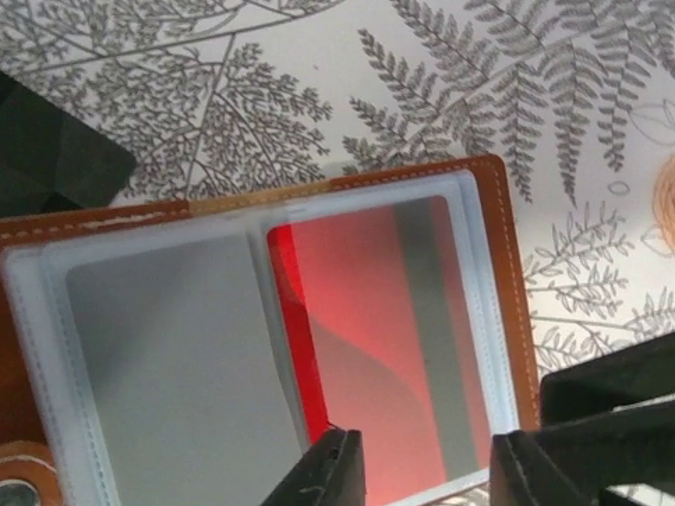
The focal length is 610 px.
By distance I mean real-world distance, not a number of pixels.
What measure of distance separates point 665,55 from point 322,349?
165mm

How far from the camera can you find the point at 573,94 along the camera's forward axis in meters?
0.199

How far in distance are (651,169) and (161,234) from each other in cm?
16.9

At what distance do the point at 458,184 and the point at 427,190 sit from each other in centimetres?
1.1

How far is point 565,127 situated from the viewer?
19.8 centimetres

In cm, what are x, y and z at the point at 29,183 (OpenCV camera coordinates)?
(-7.6, -1.8, 16.2)

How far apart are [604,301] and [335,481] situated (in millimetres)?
160

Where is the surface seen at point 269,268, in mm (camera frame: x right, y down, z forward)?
(-18, 4, 167)

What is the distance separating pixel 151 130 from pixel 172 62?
1.9 cm

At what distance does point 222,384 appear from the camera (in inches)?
5.89

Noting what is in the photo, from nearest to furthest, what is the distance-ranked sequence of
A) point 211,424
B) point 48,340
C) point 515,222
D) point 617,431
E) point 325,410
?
point 617,431, point 48,340, point 211,424, point 325,410, point 515,222

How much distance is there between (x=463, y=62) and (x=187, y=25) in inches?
3.27

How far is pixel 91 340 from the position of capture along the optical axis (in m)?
0.127

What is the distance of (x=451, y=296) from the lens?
179mm

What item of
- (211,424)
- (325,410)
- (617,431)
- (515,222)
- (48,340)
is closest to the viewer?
(617,431)

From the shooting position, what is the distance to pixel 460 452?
0.595 ft

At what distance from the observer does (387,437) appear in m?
0.175

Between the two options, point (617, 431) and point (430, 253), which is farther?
point (430, 253)

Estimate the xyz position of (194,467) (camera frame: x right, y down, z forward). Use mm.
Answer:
(-31, 48, 140)

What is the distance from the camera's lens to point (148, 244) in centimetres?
14.2

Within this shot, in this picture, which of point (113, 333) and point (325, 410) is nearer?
point (113, 333)

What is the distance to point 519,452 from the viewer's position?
7.8cm

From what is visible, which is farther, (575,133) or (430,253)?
(575,133)
